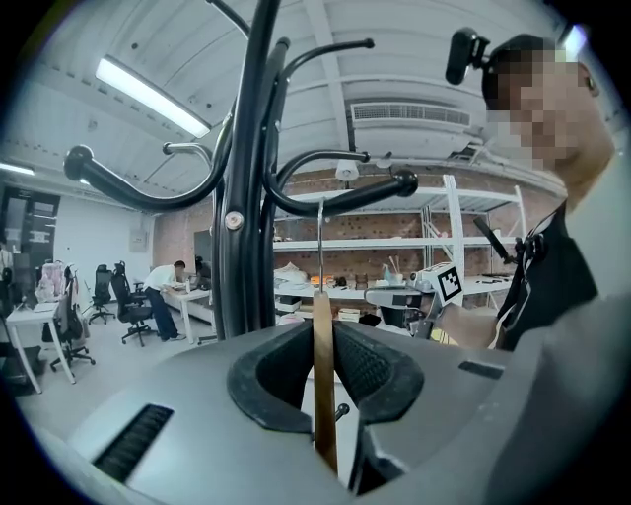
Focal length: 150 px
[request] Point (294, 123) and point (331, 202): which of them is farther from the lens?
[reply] point (294, 123)
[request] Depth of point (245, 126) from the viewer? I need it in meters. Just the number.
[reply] 0.10
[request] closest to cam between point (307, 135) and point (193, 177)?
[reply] point (307, 135)
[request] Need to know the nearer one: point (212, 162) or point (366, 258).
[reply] point (212, 162)
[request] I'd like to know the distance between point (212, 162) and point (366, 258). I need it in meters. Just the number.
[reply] 1.82
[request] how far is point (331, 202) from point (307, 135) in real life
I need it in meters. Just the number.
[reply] 2.17
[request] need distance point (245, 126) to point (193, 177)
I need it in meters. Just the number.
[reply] 3.53
